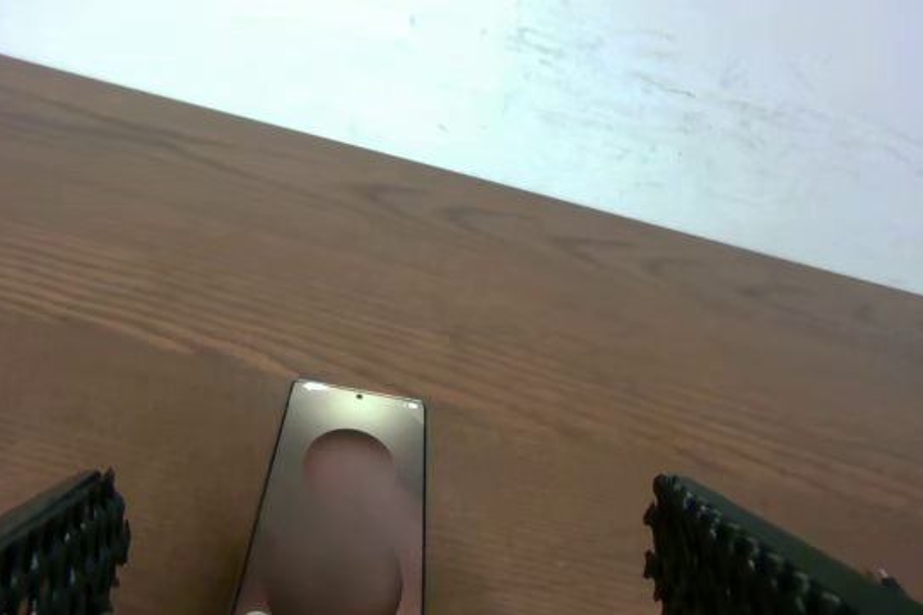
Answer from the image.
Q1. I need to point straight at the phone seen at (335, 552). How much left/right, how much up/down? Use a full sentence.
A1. The alignment correction needed for the phone seen at (335, 552) in the tool frame is 28 millimeters left and 136 millimeters down.

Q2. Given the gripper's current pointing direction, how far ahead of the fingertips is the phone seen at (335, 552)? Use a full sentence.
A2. Measured along the approach axis, the fingertips are short of the phone seen at (335, 552) by 104 millimeters.

